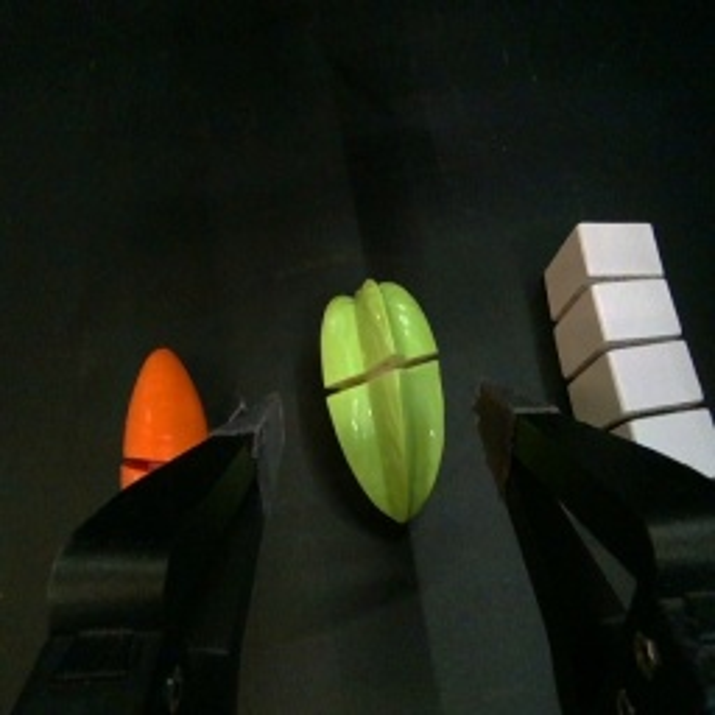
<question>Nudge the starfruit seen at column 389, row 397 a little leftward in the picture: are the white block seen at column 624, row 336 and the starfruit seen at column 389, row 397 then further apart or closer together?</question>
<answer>further apart</answer>
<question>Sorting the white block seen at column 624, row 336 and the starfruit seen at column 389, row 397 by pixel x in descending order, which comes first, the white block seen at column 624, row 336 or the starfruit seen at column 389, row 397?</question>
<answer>the white block</answer>
